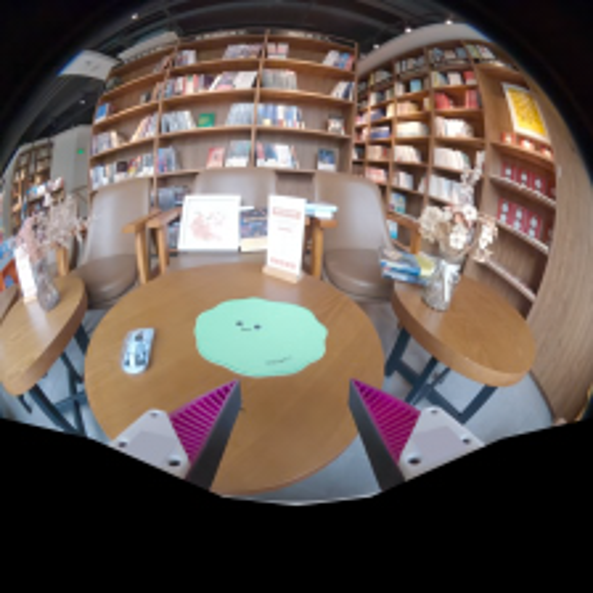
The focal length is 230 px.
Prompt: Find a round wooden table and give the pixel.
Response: (x=305, y=398)

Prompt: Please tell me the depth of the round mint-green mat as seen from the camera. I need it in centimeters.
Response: 42

